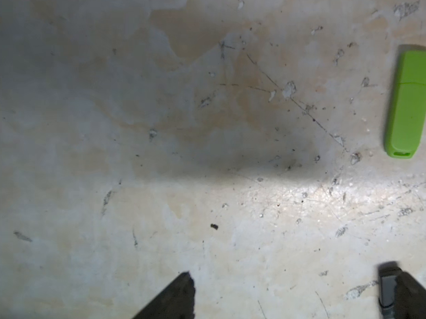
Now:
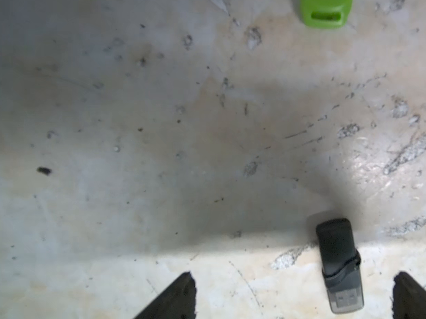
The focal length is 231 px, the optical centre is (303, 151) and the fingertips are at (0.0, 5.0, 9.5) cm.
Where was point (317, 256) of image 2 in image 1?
[376, 292]
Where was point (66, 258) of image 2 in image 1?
[210, 282]
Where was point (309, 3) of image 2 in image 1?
[394, 147]
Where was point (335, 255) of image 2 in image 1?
[391, 292]
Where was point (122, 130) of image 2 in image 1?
[267, 205]
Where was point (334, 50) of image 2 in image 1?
[401, 167]
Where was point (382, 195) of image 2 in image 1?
[423, 253]
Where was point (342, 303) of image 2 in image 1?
out of view
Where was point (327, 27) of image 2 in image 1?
[400, 157]
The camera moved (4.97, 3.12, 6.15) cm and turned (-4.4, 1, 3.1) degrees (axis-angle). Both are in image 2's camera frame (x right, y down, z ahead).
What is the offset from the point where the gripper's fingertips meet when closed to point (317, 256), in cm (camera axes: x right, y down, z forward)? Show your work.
In image 1: (376, 292)
Lens distortion: small
Corrected for the turn = (376, 292) rotated by (4.4, -1, -3.1) degrees = (375, 264)
Shift in x = 375 − 317 = 58 px
Pixels from centre = 375 − 303 = 72 px
Depth = (focal length × move right − pixels from centre × move ahead) / shift = (231 × 4.97 − 72 × 6.15) / 58 = (1148.07 − 442.8) / 58 = 705.27 / 58 = 12.2 cm
Right of the camera ≈ 0.8 cm
Down from the camera ≈ 5.2 cm
From the fingertips = (right, down, depth) − fingertips = (0.8, 5.2, 12.2) − (0.0, 5.0, 9.5) = (0.8, 0.2, 2.7) cm
Between the fingers? no
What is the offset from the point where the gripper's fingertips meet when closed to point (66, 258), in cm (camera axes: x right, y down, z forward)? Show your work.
In image 1: (210, 282)
Lens distortion: small
Corrected for the turn = (210, 282) rotated by (4.4, -1, -3.1) degrees = (216, 265)
Shift in x = 216 − 66 = 150 px
Pixels from centre = 216 − 303 = -87 px
Depth = (focal length × move right − pixels from centre × move ahead) / shift = (231 × 4.97 − (-87) × 6.15) / 150 = (1148.07 − (-535.05)) / 150 = 1683.12 / 150 = 11.2 cm
Right of the camera ≈ -11.6 cm
Down from the camera ≈ 4.9 cm
From the fingertips = (right, down, depth) − fingertips = (-11.6, 4.9, 11.2) − (0.0, 5.0, 9.5) = (-11.6, -0.1, 1.7) cm
Between the fingers? no
